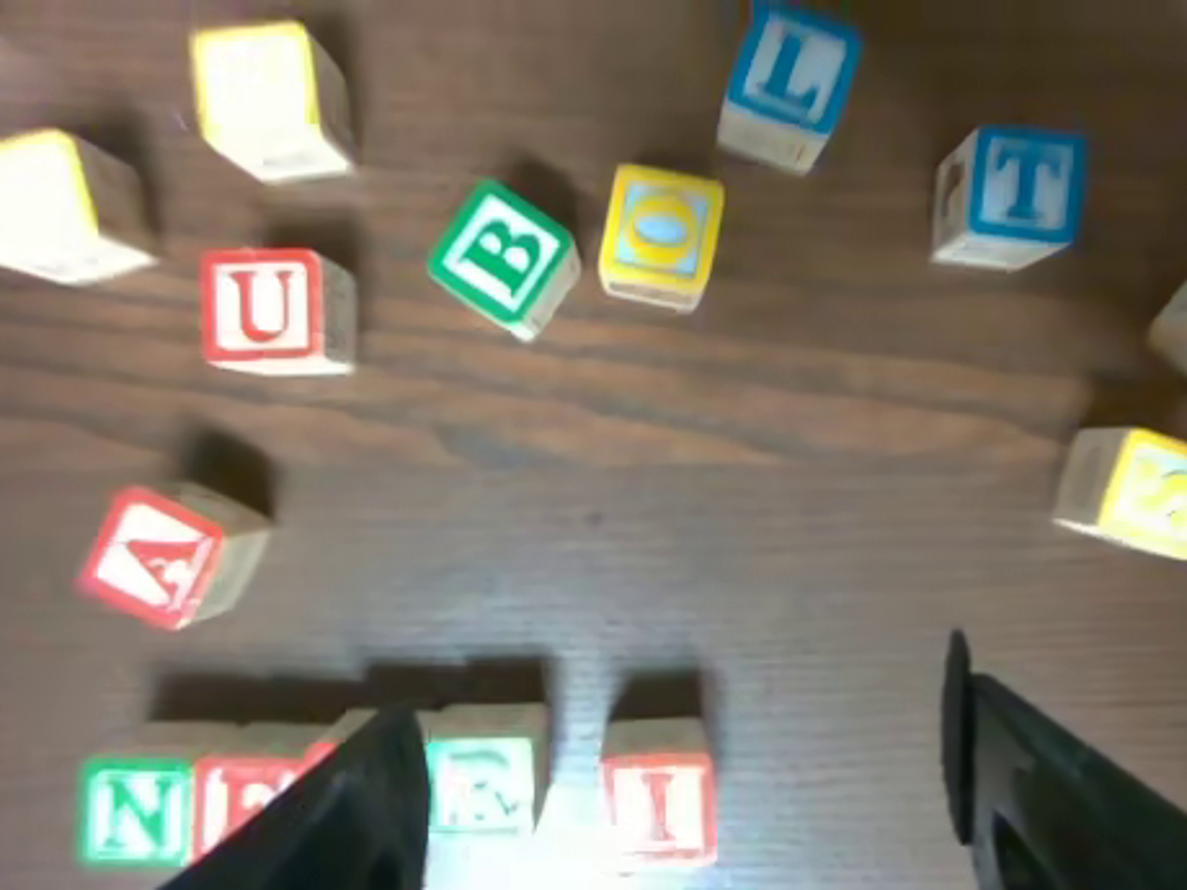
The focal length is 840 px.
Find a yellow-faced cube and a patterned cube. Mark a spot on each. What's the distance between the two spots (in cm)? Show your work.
Yellow-faced cube: pixel (661, 233), depth ≈ 22.4 cm
Patterned cube: pixel (1012, 176), depth ≈ 22.6 cm
Gap across the image ≈ 9.6 cm
Depth gap = 22.6 − 22.4 = 0.2 cm
Total distance = √(gap across the image² + depth gap²) = √(9.6² + 0.2²) = 9.6 cm
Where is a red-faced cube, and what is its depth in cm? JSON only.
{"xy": [277, 295], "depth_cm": 22.2}
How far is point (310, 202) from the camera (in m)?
0.251
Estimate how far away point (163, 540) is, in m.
0.221
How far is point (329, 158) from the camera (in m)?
0.239
